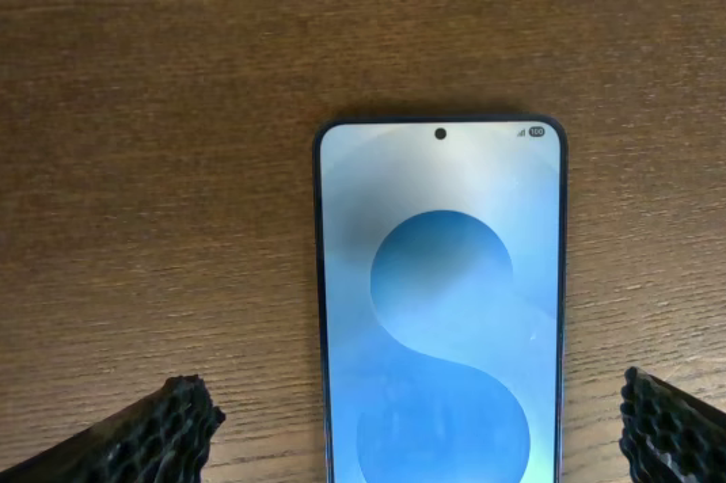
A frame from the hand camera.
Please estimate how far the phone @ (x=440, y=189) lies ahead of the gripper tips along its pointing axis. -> About 57 millimeters, forward only.
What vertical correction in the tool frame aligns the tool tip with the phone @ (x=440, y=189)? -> You'd move 29 millimeters up.
